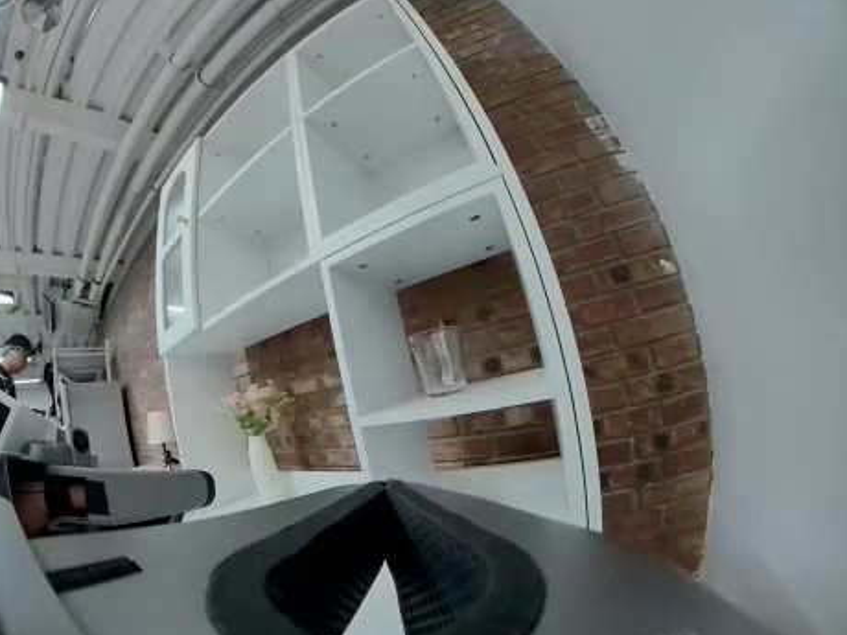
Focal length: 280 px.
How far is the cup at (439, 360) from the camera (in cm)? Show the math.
True size ~ 7.1 cm
Endpoints: (414, 367), (461, 356)
Size in pixels = sqrt((461 - 414)**2 + (367 - 356)**2) = 48 px
Distance from the camera = focal length * true size / size in pixels = 280 * 7.1 / 48 = 41.4 cm
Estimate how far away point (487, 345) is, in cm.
59.7
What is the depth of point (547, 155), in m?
0.52
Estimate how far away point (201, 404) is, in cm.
82.5
